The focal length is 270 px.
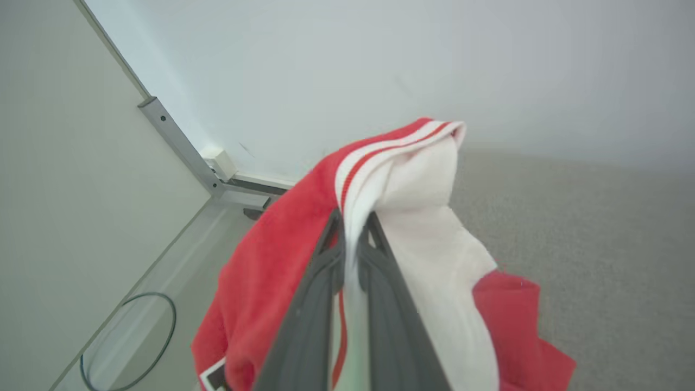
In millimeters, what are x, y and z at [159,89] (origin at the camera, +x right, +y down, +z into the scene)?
(-482, -300, 644)

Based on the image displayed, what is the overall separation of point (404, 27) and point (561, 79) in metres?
0.22

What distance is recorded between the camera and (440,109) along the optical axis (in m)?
0.43

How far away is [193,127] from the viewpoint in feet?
2.35

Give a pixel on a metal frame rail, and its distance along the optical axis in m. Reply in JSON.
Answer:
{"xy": [178, 143], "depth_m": 0.673}

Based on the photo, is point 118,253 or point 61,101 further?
point 118,253

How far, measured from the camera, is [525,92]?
36.3 cm

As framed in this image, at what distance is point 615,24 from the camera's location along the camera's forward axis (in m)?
0.28

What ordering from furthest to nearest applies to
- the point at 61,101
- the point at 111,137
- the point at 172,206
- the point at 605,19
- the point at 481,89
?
the point at 172,206, the point at 111,137, the point at 61,101, the point at 481,89, the point at 605,19

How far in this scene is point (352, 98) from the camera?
1.567 feet

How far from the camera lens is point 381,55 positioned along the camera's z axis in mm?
408

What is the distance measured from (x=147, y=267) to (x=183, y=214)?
0.16m

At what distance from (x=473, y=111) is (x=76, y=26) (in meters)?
0.74

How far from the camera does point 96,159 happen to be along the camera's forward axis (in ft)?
1.71

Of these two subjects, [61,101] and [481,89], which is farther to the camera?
[61,101]

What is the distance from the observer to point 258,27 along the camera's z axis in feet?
1.50

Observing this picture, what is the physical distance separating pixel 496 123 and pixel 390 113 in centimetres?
17.1

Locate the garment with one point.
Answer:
(271,255)

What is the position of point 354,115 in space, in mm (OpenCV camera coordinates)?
(10, -176, 500)
